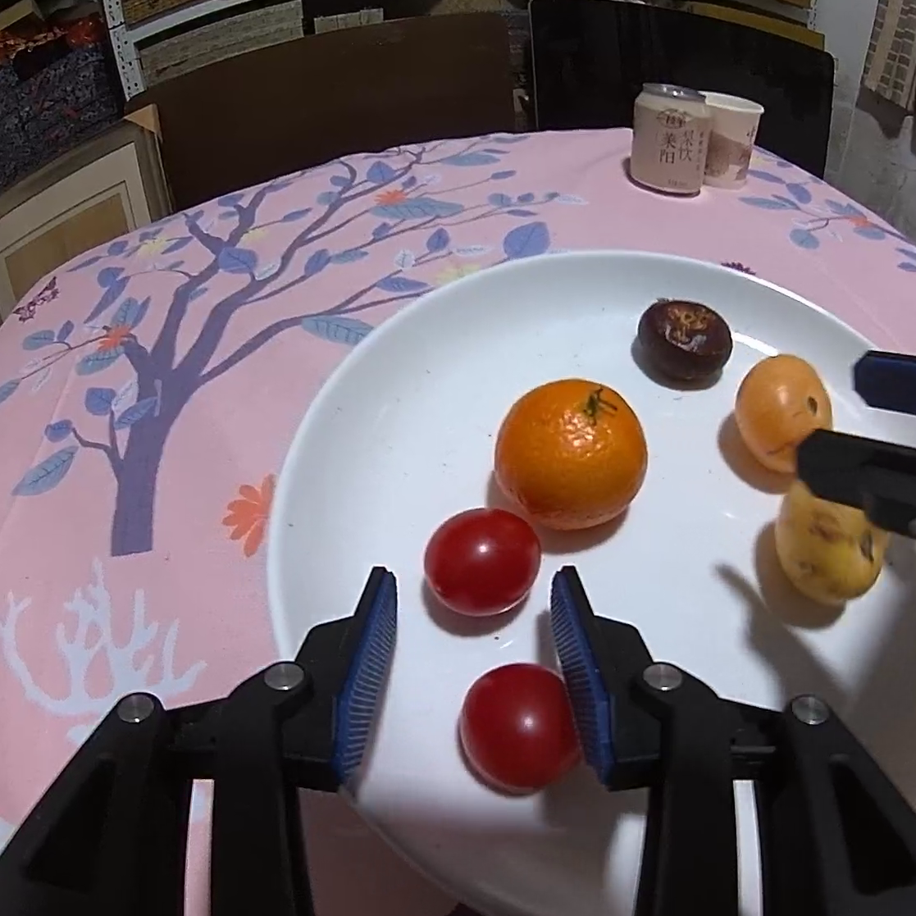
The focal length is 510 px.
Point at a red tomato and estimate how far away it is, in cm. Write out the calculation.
Pixel: (482, 560)
Endpoints: (424, 562), (540, 562)
Size in the image = 540 − 424 = 116 px
Real size ≈ 3.0 cm
Depth = focal length × real size ÷ size in the image = 510 × 3.0 ÷ 116 = 13.2 cm
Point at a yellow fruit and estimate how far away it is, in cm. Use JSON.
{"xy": [829, 549], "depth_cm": 11.7}
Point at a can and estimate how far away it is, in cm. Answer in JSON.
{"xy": [669, 130], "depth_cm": 31.2}
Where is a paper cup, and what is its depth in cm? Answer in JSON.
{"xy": [733, 116], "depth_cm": 31.1}
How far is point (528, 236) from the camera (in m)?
0.30
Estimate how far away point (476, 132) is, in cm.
102.3
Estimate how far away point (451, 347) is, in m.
0.19
